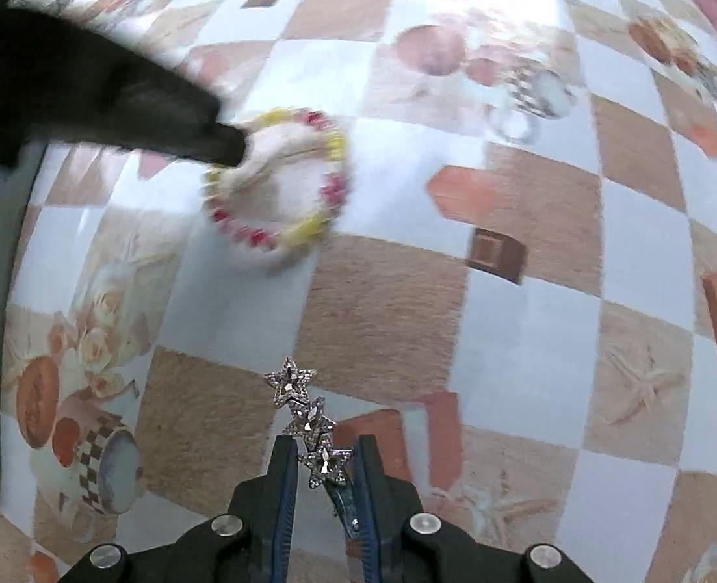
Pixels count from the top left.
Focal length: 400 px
Say the depth of the silver star hair clip seen at (309, 418). Round it. Say it as you would aloud.
=> Five inches.
Distance of point (391, 489) from the lens? Round it. Say it as you would aloud.
=> Three inches.
How much farther away does point (166, 44) sit than point (450, 482)? Round it. Say it as you would aloud.
=> Four inches.
